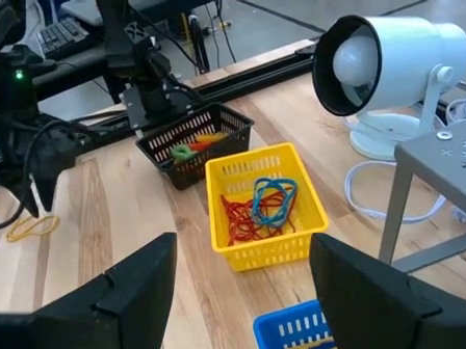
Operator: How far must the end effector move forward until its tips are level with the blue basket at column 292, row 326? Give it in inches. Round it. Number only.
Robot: 5
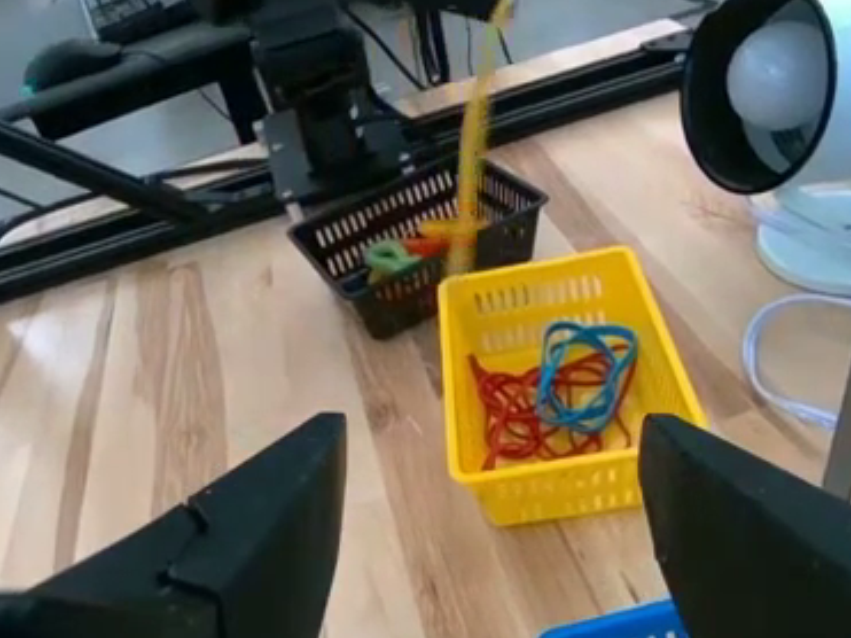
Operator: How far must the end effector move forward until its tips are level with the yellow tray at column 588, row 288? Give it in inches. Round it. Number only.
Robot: 13
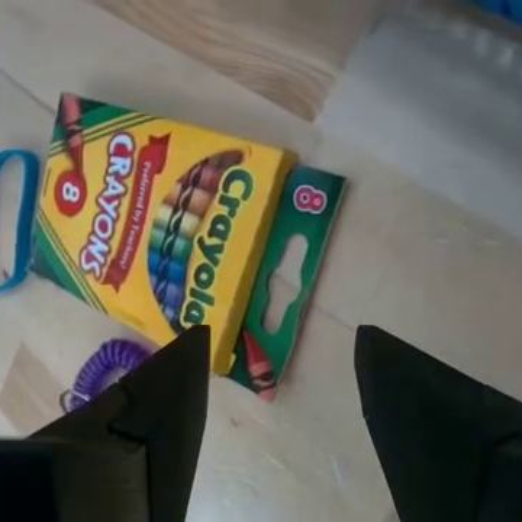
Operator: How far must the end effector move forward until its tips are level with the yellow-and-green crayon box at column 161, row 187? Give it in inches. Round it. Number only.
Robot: 2
